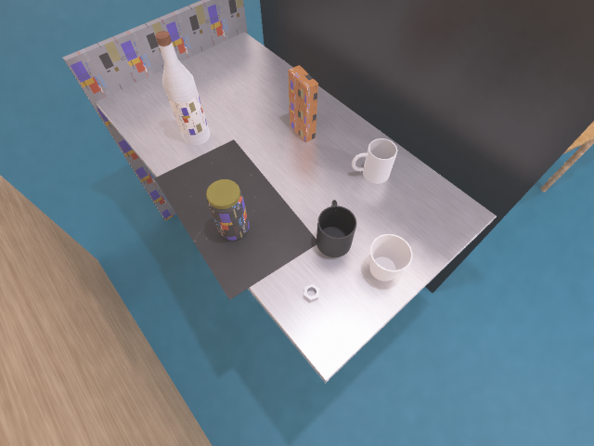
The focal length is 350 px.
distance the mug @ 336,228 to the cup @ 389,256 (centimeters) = 14.1
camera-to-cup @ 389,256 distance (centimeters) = 80.7
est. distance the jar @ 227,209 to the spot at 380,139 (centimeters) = 42.5
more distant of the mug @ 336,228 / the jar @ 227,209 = mug
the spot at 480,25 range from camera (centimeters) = 74.0
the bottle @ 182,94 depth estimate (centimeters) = 85.6
